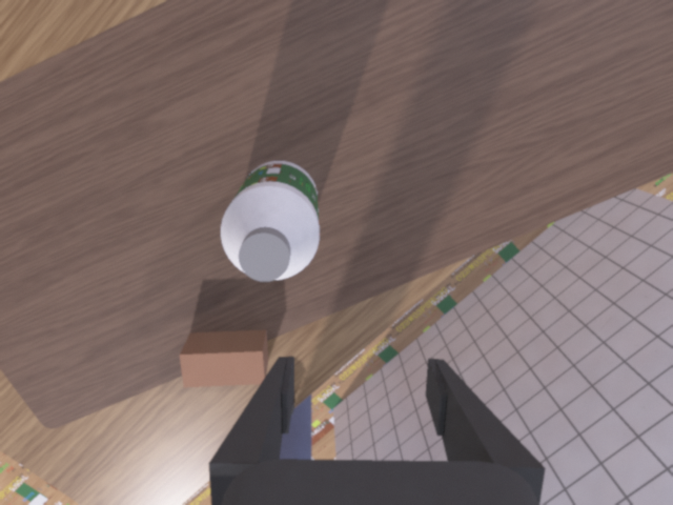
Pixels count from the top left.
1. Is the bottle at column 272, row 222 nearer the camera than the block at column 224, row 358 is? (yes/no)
Yes
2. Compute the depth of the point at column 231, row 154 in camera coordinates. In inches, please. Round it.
17 inches
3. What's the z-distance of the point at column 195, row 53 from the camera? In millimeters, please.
411 millimeters
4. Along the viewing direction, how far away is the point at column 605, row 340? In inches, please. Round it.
30 inches
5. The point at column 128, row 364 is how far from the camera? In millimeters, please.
496 millimeters
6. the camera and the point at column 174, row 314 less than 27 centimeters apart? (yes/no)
No
